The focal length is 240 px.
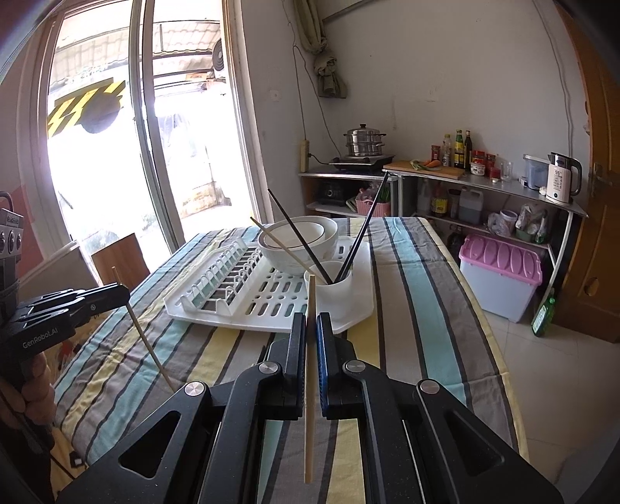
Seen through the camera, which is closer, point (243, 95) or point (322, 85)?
point (243, 95)

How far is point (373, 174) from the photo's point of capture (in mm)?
1311

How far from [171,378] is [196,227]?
8.343 feet

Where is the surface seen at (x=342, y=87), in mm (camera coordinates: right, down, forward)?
(278, -1384, 1527)

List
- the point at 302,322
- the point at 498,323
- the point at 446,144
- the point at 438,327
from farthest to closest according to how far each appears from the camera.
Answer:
the point at 446,144
the point at 498,323
the point at 438,327
the point at 302,322

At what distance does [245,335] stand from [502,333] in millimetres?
1346

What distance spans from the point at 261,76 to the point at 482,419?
1.787m

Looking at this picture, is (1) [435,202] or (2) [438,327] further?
(1) [435,202]

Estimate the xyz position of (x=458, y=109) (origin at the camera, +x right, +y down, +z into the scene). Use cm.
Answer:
(98.3, -98.1, 108.6)

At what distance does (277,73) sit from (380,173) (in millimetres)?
992

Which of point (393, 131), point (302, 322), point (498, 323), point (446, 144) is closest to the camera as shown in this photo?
point (302, 322)

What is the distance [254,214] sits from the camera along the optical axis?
5.604 feet

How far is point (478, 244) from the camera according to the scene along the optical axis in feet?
3.870

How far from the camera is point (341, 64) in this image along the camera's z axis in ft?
4.661

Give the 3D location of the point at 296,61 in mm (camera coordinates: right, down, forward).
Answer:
(-85, -1443, 1290)

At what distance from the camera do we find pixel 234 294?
437mm

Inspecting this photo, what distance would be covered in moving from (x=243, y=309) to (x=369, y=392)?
1.164 feet

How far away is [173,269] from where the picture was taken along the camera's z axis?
0.574 meters

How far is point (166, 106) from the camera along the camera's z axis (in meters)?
2.169

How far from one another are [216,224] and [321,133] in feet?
5.498

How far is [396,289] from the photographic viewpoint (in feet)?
1.302

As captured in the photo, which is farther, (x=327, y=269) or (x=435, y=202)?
(x=435, y=202)

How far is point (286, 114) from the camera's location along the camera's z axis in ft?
4.673
